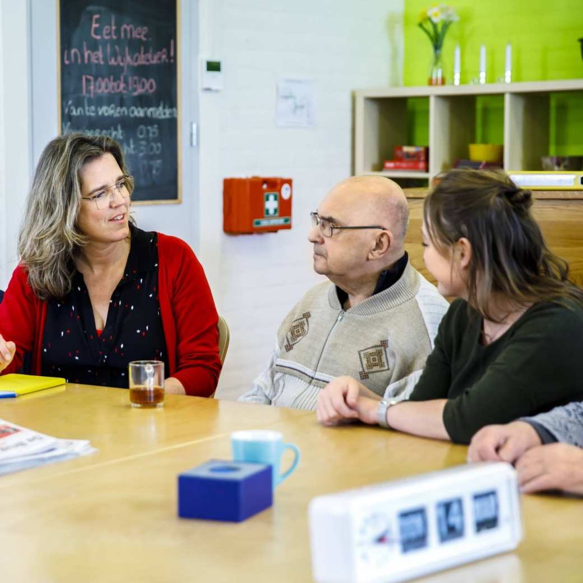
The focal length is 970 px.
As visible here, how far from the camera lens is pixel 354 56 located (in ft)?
18.1

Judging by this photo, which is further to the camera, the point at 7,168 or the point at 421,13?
the point at 421,13

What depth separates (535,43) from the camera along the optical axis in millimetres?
5332

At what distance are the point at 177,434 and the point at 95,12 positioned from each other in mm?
2762

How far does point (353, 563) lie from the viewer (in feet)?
3.77

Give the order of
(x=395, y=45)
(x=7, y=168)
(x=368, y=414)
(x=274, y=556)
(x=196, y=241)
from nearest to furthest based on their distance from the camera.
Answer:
(x=274, y=556) < (x=368, y=414) < (x=7, y=168) < (x=196, y=241) < (x=395, y=45)

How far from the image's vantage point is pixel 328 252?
2568mm

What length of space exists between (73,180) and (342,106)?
9.58 feet

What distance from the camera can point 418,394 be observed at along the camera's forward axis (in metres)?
2.17

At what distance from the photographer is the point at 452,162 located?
5520mm

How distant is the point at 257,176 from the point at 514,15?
1.73 m

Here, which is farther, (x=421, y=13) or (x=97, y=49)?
(x=421, y=13)

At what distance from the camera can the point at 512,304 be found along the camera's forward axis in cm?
194

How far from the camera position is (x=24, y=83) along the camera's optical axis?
396cm

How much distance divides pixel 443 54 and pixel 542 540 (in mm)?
4616

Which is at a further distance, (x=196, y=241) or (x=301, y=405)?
(x=196, y=241)

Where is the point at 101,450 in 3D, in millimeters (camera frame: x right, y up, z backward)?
(-368, -309, -1891)

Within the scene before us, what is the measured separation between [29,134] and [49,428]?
87.4 inches

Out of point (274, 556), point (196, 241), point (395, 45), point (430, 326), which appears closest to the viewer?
point (274, 556)

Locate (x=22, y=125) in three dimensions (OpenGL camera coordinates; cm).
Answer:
(-109, 67, -396)

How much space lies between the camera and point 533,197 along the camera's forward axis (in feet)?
10.1

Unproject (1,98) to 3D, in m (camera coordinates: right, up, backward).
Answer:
(-1.15, 0.77, -3.87)

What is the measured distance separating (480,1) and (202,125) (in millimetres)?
1871
